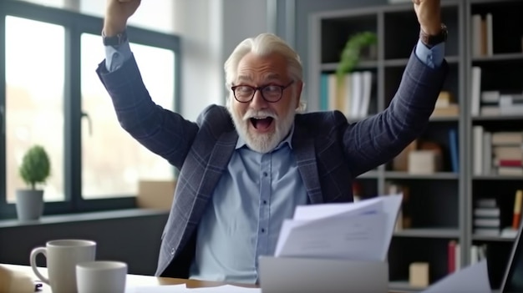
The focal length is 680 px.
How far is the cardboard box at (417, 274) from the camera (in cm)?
376.0
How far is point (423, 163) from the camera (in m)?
3.75
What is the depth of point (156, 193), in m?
4.26
